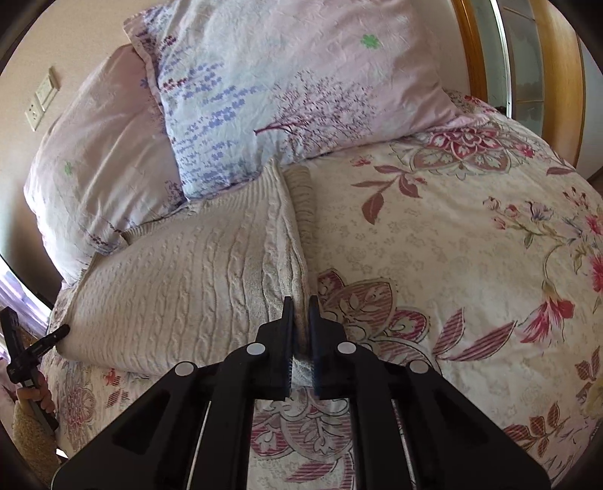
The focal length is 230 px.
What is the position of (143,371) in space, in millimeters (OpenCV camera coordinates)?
(-126, 101, 135)

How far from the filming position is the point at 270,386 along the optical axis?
6.4cm

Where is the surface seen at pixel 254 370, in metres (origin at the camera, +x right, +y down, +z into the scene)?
(-0.016, 0.043, 0.071)

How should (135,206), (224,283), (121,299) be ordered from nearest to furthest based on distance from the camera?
(224,283) → (121,299) → (135,206)

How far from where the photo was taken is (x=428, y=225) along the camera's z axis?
0.157m

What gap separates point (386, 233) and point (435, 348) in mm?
93

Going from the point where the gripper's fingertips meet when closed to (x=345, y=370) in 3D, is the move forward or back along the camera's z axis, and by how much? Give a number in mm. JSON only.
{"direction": "back", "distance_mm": 59}

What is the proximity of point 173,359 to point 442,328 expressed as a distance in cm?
16.9

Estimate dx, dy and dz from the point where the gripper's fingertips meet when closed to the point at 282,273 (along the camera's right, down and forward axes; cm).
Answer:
(-1.2, -1.9, 1.4)

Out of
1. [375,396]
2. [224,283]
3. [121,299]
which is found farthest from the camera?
[121,299]

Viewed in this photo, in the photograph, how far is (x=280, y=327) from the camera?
0.310 ft

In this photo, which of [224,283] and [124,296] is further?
[124,296]

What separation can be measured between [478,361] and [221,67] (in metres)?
0.363

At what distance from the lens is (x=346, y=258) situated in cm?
16.7

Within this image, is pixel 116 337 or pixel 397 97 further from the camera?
pixel 397 97

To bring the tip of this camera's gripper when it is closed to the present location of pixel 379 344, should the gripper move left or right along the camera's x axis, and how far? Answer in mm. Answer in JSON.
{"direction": "right", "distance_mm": 43}

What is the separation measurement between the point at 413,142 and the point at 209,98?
25.7 centimetres

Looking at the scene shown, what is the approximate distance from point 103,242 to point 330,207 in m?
0.431

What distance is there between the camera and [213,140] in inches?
10.06

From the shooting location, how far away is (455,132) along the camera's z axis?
21.8cm

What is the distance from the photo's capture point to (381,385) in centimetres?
5.7

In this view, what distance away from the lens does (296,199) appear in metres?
0.206

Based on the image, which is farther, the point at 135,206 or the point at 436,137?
the point at 135,206

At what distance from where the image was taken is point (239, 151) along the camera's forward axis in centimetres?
25.9

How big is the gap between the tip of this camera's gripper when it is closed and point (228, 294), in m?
0.053

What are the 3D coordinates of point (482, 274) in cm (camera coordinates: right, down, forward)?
(11.6, 1.9, 11.4)

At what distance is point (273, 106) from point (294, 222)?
15.1 centimetres
